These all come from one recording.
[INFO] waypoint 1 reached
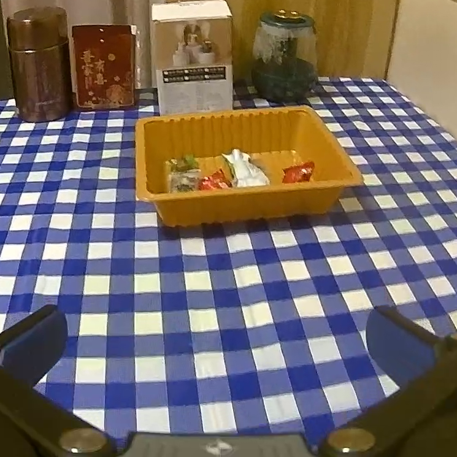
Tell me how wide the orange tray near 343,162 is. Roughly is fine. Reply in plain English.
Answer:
Looks like 275 millimeters.
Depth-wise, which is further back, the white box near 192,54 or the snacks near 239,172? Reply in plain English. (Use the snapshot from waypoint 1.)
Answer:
The white box is the more distant one.
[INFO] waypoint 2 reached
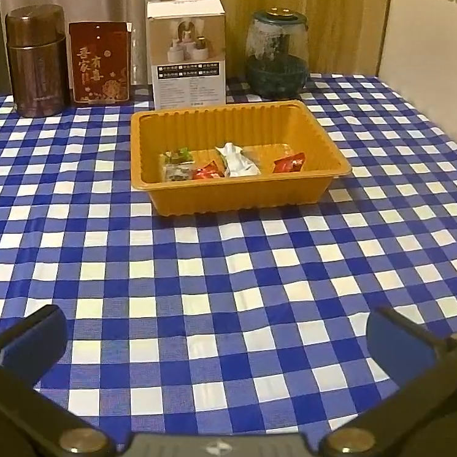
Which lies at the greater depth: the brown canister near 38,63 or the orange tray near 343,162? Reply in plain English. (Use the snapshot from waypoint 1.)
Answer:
The more distant is the brown canister.
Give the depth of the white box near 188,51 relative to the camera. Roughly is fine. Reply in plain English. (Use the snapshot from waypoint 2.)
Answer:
Depth: 777 millimeters.
